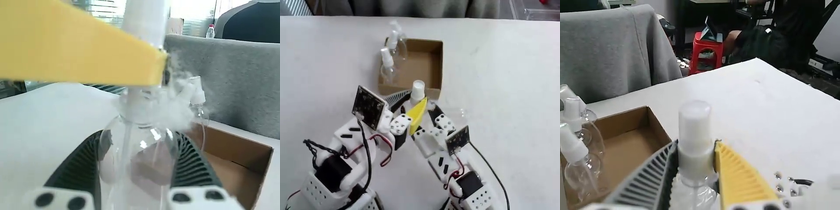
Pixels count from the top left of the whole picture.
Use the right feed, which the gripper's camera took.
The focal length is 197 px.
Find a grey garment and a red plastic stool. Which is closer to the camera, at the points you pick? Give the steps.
Grey garment: pixel (616, 48), depth ≈ 45.6 cm
Red plastic stool: pixel (706, 55), depth ≈ 178.1 cm
Comparison: 45.6 < 178.1
Closer: grey garment
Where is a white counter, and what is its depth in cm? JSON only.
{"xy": [770, 100], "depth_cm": 53.7}
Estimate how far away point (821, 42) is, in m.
2.293
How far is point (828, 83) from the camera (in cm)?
218.8
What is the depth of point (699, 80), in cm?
58.5
